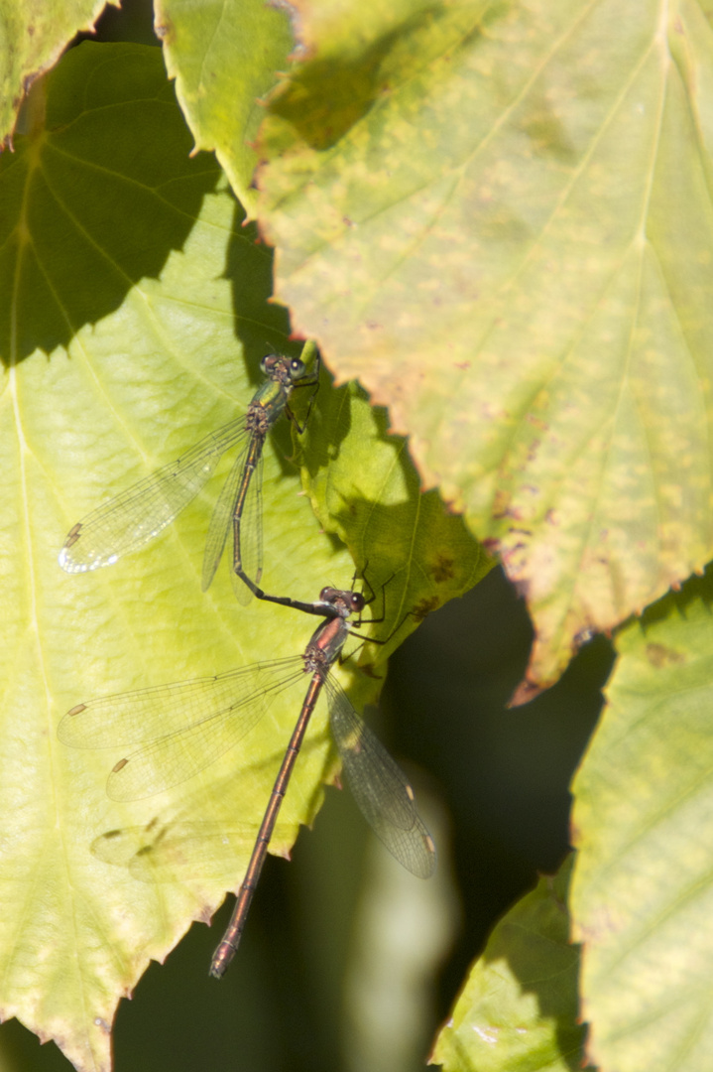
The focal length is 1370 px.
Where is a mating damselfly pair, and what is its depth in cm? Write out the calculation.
Pixel: (247, 689)
Opposite edges: (187, 454), (226, 968)
Span in the image = √((226 - 187)² + (968 - 454)²) = 515 px
Real span ≈ 5.1 cm
Depth = focal length · real span / span in the image = 1370 · 5.1 / 515 = 13.6 cm
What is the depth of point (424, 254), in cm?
10.3
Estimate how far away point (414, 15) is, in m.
0.10
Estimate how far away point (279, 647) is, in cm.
13.5
